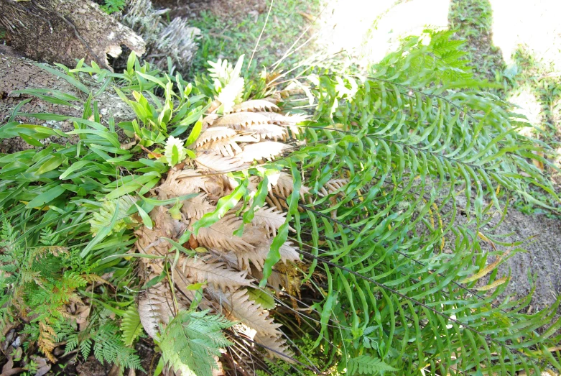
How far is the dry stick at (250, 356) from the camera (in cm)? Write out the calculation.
Endpoints: (231, 347), (320, 372)
Actual size ≈ 40.0 cm
Apparent size = √((320 − 231)² + (372 − 347)²) = 92 px
Focal length ≈ 360 px
Depth = focal length × actual size ÷ apparent size = 360 × 40.0 ÷ 92 = 156.5 cm
